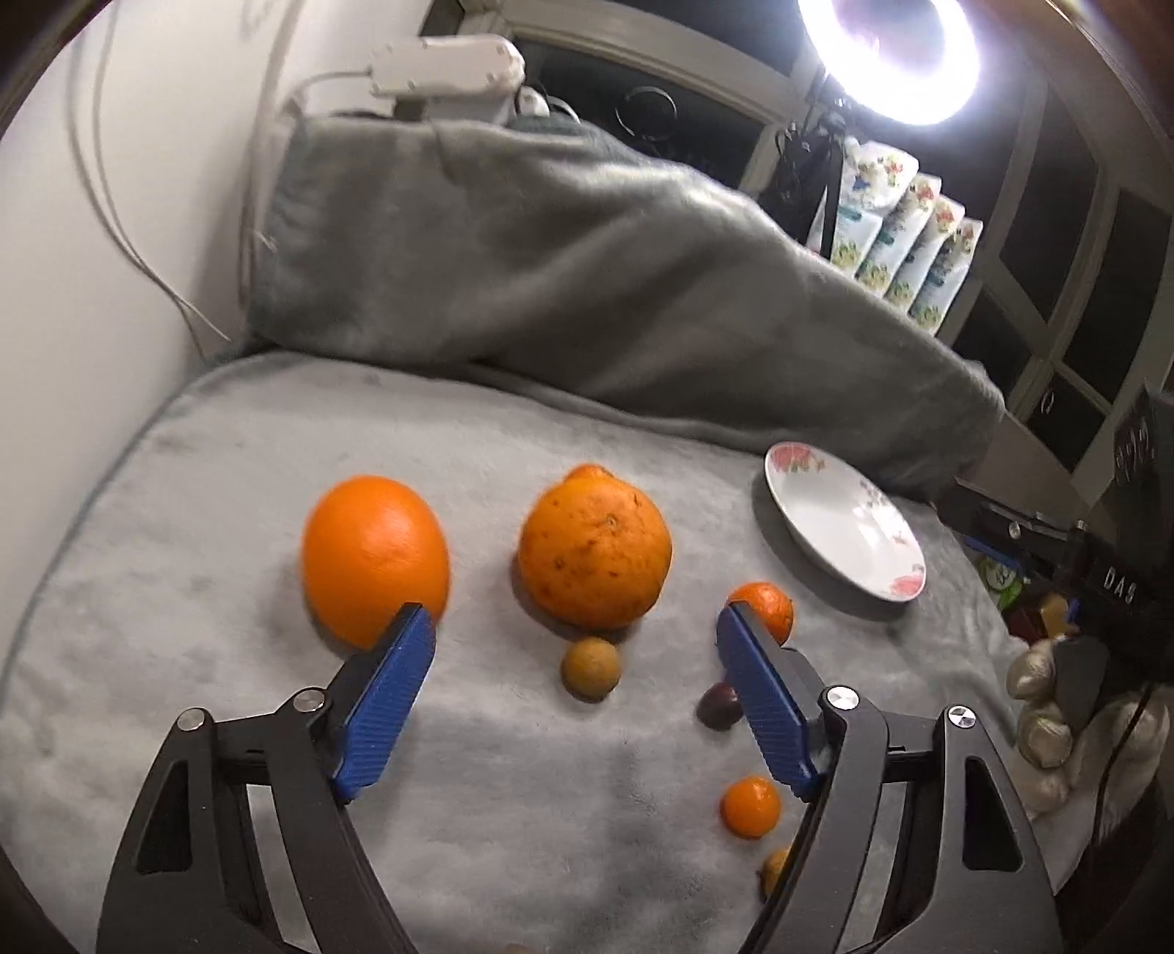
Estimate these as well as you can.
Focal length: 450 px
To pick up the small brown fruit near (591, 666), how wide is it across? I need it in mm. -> ~26 millimeters
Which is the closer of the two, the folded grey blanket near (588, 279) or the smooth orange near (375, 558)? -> the smooth orange
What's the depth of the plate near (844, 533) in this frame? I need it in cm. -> ~34.5 centimeters
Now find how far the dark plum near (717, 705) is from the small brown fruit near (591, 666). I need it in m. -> ~0.063 meters
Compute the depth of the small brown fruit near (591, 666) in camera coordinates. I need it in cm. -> ~17.8 centimeters
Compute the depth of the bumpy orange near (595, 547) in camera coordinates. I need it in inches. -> ~7.4 inches
